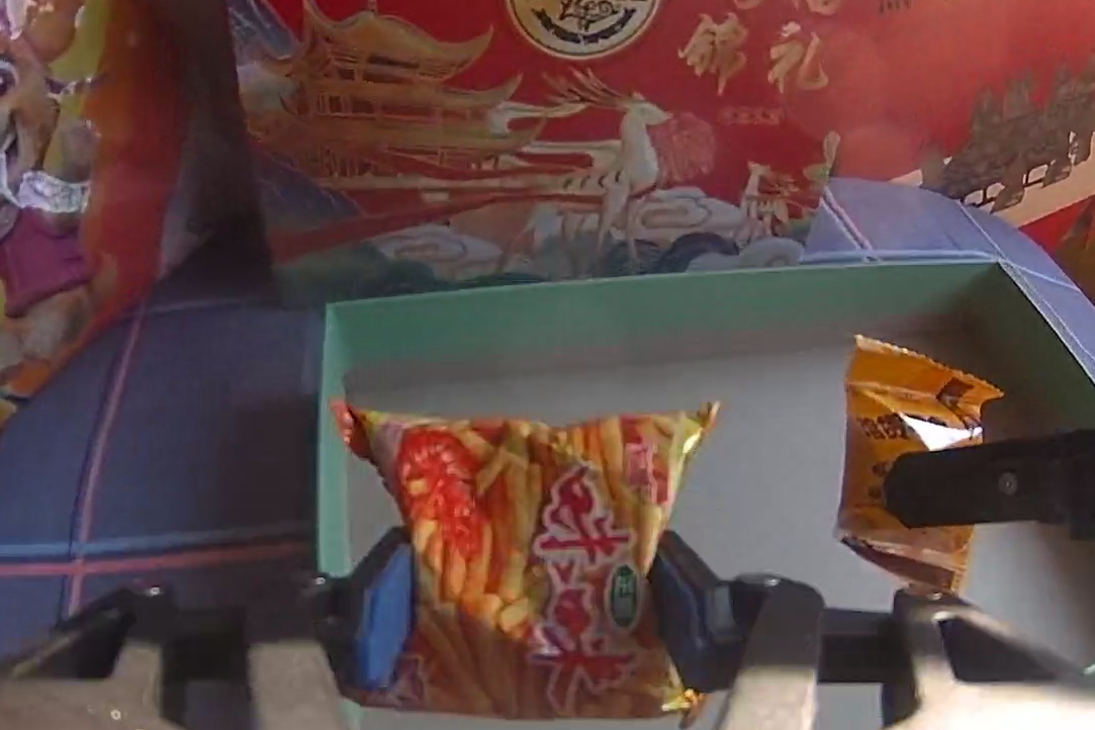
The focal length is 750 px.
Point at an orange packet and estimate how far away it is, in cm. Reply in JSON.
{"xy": [530, 525], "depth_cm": 13.9}
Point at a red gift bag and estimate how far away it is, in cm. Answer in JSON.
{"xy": [614, 59], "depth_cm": 33.6}
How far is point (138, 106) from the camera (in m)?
0.347
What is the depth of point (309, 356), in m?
0.390
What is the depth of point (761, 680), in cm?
7.5
